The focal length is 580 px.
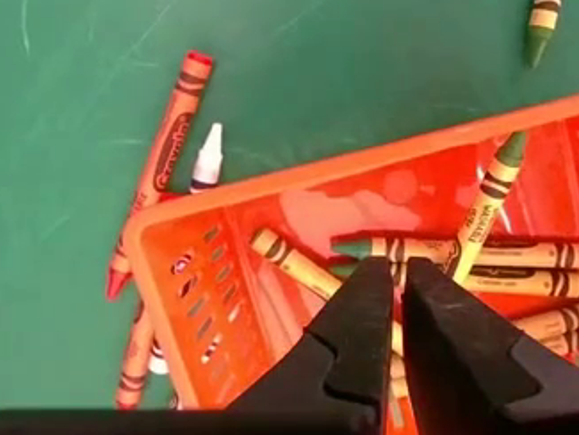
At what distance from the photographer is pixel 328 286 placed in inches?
7.84

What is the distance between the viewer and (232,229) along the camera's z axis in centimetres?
20.4

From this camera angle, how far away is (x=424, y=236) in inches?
7.96

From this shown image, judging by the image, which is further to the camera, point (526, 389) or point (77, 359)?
point (77, 359)

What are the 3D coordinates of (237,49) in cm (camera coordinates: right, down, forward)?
(-1.7, -5.6, 19.3)

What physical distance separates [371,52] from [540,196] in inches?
3.07

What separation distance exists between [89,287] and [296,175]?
0.360 ft

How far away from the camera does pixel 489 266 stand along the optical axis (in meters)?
0.200

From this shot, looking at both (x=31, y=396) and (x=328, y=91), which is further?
(x=31, y=396)

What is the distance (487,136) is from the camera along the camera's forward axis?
0.455 feet

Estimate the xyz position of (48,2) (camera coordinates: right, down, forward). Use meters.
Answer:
(-0.077, -0.069, 0.193)

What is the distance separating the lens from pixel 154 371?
0.723 feet

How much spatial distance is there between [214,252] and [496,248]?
9.6 cm

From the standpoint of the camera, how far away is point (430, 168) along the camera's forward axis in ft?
0.643

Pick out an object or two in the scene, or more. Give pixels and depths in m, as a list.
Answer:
- red crayon (164, 159): 0.197 m

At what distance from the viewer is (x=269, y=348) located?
216mm

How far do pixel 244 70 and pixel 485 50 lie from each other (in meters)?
0.081

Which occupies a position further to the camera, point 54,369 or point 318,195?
point 54,369
